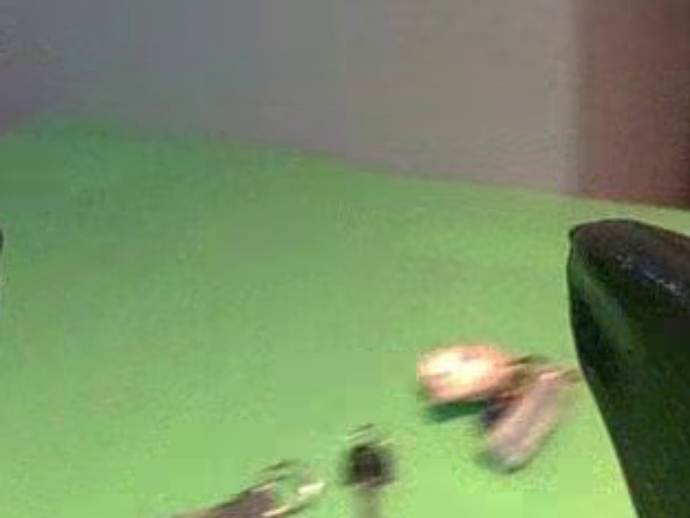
When you look at this photo, can you tell me which of the two, the spot at (686,144) or the spot at (490,479), is positioned farther away from the camera that took it?
Farther: the spot at (686,144)
whether the spot at (541,126) is farther from the viewer than the spot at (239,486)
yes
Work out how far the spot at (470,501) is from the camera's viewpoint. (in inches)
Depth: 15.9 in.
From the camera's point of view, which is nearer: the spot at (20,62) or the spot at (501,402)?
The spot at (501,402) is nearer.
